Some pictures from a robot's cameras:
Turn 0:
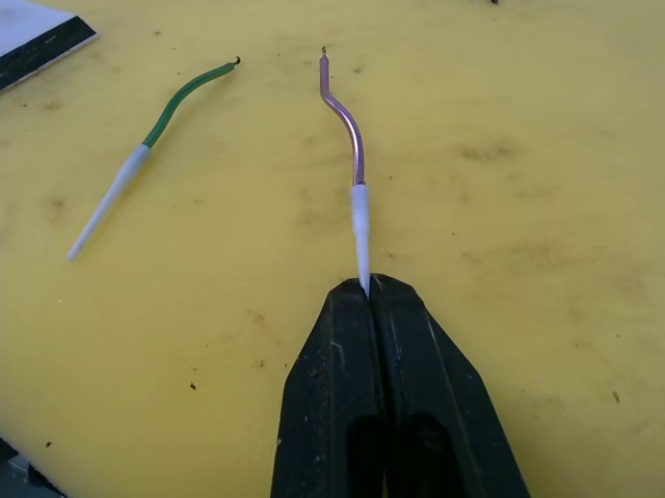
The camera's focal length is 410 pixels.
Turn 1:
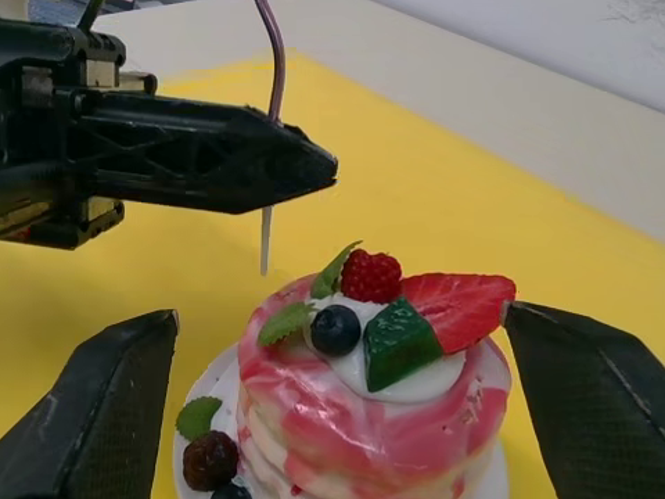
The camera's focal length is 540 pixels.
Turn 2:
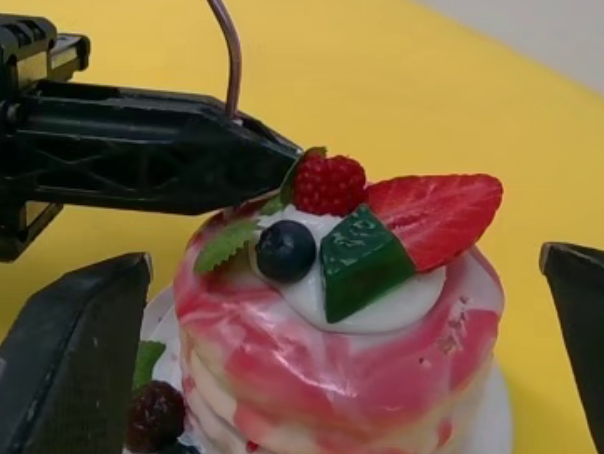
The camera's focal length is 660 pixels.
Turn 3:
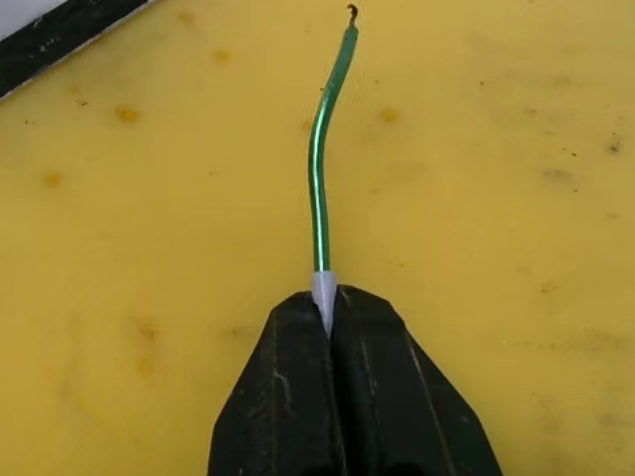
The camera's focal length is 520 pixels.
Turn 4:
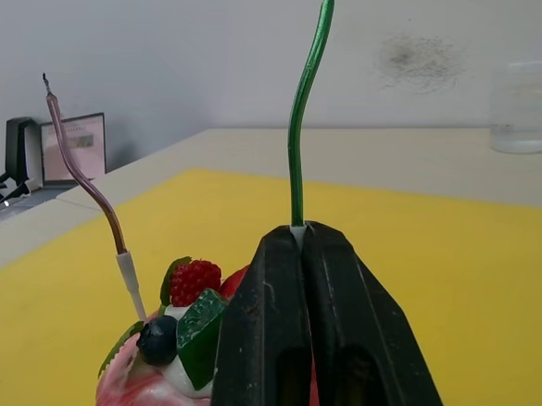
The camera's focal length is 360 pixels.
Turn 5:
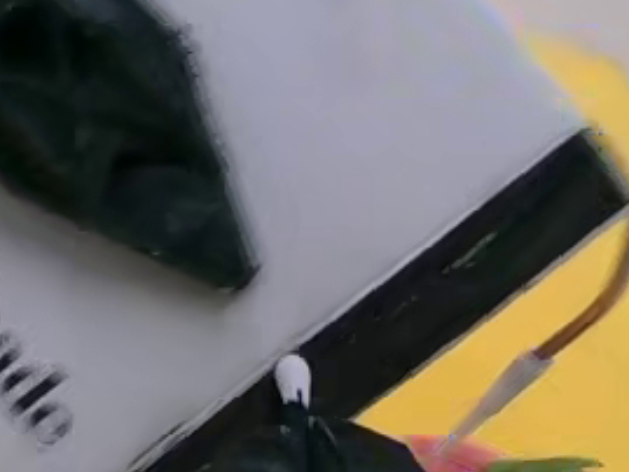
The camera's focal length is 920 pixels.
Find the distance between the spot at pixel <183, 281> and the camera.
0.110 metres

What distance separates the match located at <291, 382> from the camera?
0.106 metres

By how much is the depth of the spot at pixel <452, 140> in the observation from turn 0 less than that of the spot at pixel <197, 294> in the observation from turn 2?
0.028 metres

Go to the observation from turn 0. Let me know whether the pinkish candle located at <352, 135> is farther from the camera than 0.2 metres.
No

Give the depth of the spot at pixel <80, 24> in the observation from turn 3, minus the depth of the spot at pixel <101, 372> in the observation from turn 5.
0.026 metres

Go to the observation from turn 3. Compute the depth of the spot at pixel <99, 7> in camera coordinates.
0.138 metres

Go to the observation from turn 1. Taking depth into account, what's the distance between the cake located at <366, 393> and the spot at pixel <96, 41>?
0.129 metres

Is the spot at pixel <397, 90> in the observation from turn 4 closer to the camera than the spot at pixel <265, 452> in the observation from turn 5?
No

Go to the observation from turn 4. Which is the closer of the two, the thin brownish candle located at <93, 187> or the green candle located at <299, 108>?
The green candle

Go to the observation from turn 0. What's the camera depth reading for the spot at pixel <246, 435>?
0.081 metres

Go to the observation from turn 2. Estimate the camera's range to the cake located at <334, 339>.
0.146 metres

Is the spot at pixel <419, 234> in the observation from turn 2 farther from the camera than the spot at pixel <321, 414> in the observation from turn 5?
Yes

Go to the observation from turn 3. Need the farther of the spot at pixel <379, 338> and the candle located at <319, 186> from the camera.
The candle located at <319, 186>

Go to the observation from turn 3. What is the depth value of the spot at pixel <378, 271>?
0.107 metres

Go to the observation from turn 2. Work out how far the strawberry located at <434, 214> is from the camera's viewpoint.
0.154 metres

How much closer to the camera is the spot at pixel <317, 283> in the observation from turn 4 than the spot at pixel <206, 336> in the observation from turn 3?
0.028 metres

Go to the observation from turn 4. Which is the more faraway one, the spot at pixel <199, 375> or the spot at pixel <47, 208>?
The spot at pixel <47, 208>

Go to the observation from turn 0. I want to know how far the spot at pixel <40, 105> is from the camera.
0.154 metres

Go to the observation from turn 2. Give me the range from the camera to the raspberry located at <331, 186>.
0.158 metres

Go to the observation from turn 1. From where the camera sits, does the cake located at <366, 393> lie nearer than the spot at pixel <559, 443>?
No

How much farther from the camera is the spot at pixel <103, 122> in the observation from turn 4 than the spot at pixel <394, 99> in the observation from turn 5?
0.890 metres

